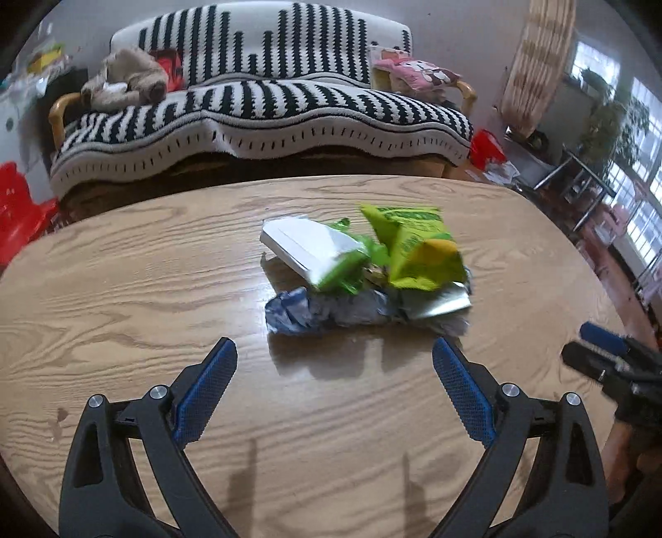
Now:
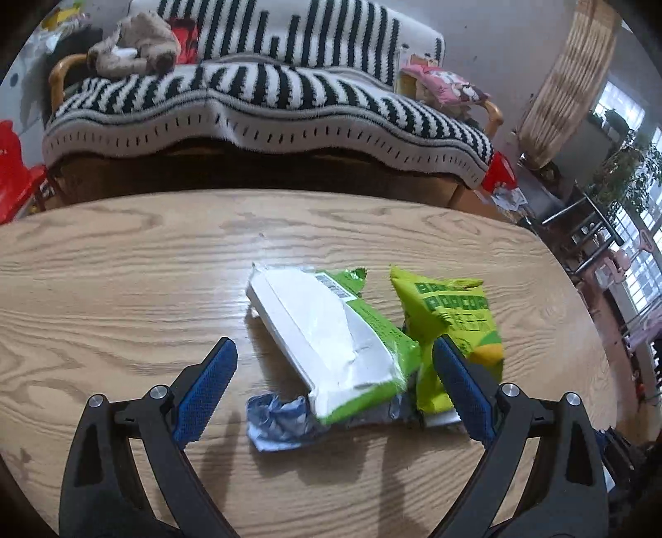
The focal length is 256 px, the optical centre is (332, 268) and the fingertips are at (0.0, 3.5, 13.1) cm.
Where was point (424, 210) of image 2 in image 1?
[400, 179]
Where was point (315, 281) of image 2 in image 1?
[306, 221]
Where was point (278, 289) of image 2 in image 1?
[280, 228]
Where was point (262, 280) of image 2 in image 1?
[271, 226]
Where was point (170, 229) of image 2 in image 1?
[194, 214]
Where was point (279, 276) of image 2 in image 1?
[280, 221]
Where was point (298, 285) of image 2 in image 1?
[294, 224]
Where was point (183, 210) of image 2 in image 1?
[202, 200]
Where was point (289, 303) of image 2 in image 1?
[288, 233]
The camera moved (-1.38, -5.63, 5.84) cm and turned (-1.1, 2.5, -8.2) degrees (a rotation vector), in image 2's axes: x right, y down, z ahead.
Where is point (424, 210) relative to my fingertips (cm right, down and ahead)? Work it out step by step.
In image 1: (400, 179)
Lens distortion: too large to triangulate
Estimated depth ≈ 33.2 cm
Right of the camera ≈ 12.7 cm
Down from the camera ≈ -8.0 cm
Offset = (right, down, depth) − fingertips = (12.7, -8.0, 33.2) − (0.0, 3.5, 13.1) = (12.7, -11.5, 20.1) cm
If I closed now, would that point be between the fingertips? no
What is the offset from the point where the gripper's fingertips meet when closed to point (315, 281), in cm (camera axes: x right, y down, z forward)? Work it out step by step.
In image 1: (306, 221)
Lens distortion: small
Without the rotation = (306, 221) rotated by (1.1, -2.5, 8.2) degrees = (302, 212)
Parallax in y = 212 − 281 = -69 px
Pixels from centre = 212 − 268 = -56 px
Depth = (focal length × move down − pixels from centre × move ahead) / parallax = (256 × (-5.63) − (-56) × 5.84) / (-69) = (-1441.28 − (-327.04)) / (-69) = -1114.24 / (-69) = 16.1 cm
Right of the camera = (x − centre x) × depth / focal length = (315 − 332) × 16.1 / 256 = -1.1 cm
Down from the camera = (y − centre y) × depth / focal length = (281 − 268) × 16.1 / 256 = 0.8 cm
Offset = (right, down, depth) − fingertips = (-1.1, 0.8, 16.1) − (0.0, 3.5, 13.1) = (-1.1, -2.7, 3.0) cm
If I closed now, would that point be between the fingertips? no
